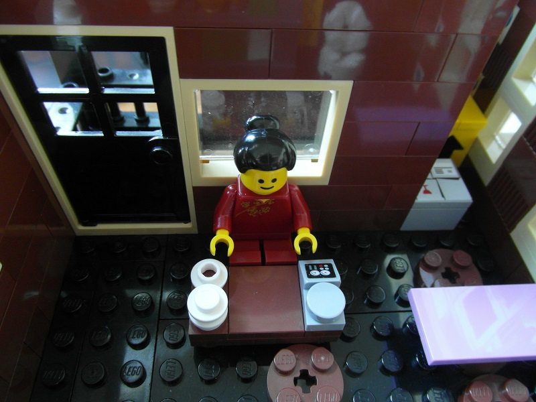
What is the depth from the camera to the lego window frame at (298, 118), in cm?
8.1
